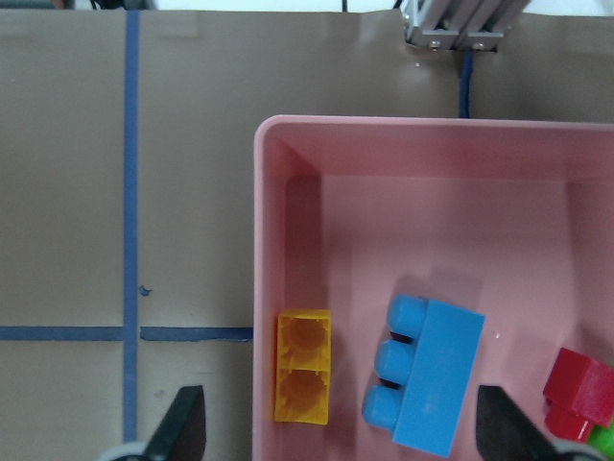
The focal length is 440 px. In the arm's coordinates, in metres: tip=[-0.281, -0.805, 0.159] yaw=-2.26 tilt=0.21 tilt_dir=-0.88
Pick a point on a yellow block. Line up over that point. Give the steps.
Yellow block: at (303, 328)
Where the gripper would land: (324, 344)
Error right in the picture ~ -0.013 m
Error up in the picture ~ 0.009 m
Picture right, in the arm's axes = (cos(yaw), sin(yaw)) = (cos(-2.26), sin(-2.26)) = (-0.636, -0.772)
Picture up, in the arm's axes = (-sin(yaw), cos(yaw)) = (0.772, -0.636)
Move = error right * picture right + error up * picture up = -0.013 * (-0.636, -0.772) + 0.009 * (0.772, -0.636) = (0.015, 0.004) m
Target = tip + move = (-0.281, -0.805) + (0.015, 0.004) = (-0.266, -0.801) m
Length of the move = sqrt(0.015**2 + 0.004**2) = 0.016 m
Lined up to begin with (within 0.02 m)? 0.016 < 0.02, so yes
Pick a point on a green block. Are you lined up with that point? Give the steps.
Green block: at (600, 441)
Where the gripper would land: (324, 344)
Error right in the picture ~ 0.187 m
Error up in the picture ~ -0.074 m
Picture right, in the arm's axes = (cos(yaw), sin(yaw)) = (cos(-2.26), sin(-2.26)) = (-0.636, -0.772)
Picture up, in the arm's axes = (-sin(yaw), cos(yaw)) = (0.772, -0.636)
Move = error right * picture right + error up * picture up = 0.187 * (-0.636, -0.772) + (-0.074) * (0.772, -0.636) = (-0.176, -0.097) m
Target = tip + move = (-0.281, -0.805) + (-0.176, -0.097) = (-0.457, -0.902) m
Length of the move = sqrt((-0.176)**2 + (-0.097)**2) = 0.201 m
Lined up (within 0.02 m)? 0.201 >= 0.02, so no
